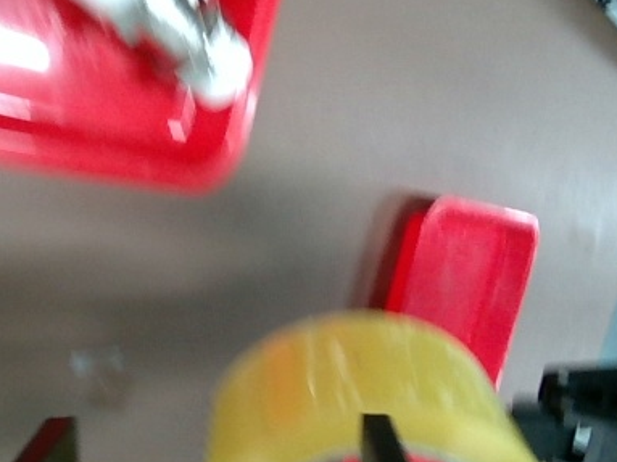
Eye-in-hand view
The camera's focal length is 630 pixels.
**depth check: point (411,327) vs point (187,293), which is farther**
It's point (187,293).

**Is the camera closer to point (137,176) than to point (100,435)?**
Yes

**Can you tell me which is farther away, point (332,369) or point (368,105)?**
Point (368,105) is the more distant one.

**If I'm looking through this camera, how far away is point (300,454)? [cm]**
Approximately 19.7 cm.

**In the actual world, point (300,454) is how far from point (187,293)? [cm]**
Somewhere around 23.9 cm.

**How far is point (411,327) located from point (332,369)? [cm]**
That's roughly 4.8 cm.

**So how far is point (137,176) from point (368,105)? [cm]**
Straight line: 23.8 cm.

